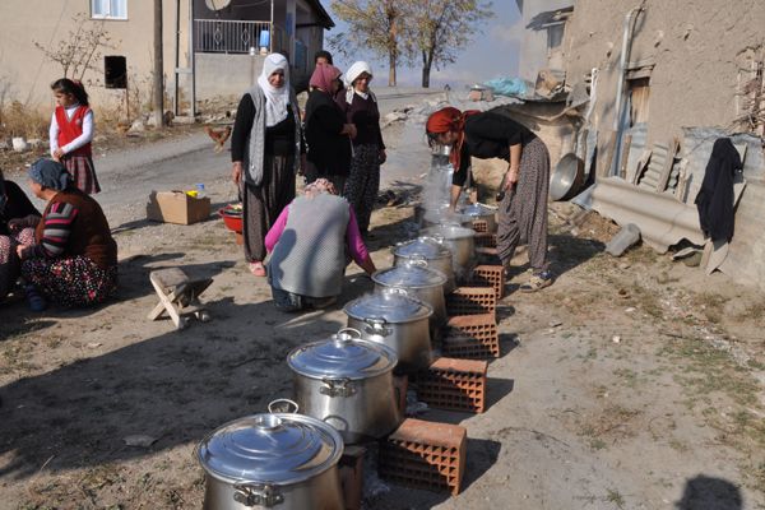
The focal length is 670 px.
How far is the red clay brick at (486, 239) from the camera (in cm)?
625.0
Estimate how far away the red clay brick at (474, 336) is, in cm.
423.8
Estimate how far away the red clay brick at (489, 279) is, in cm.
540.6
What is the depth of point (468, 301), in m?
4.770
